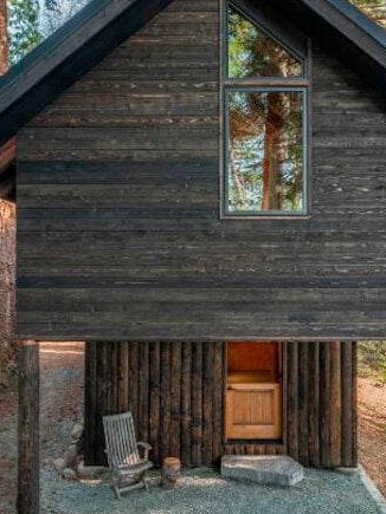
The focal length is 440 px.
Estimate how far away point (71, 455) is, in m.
6.449
